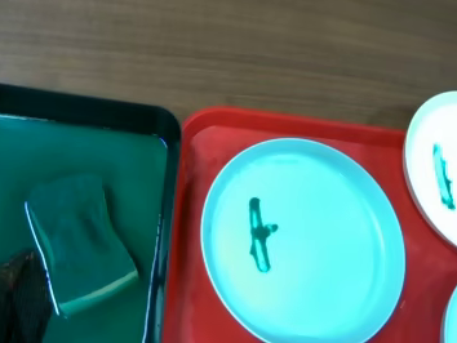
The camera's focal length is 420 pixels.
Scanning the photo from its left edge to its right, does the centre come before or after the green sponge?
after
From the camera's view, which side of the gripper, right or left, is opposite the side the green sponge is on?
right
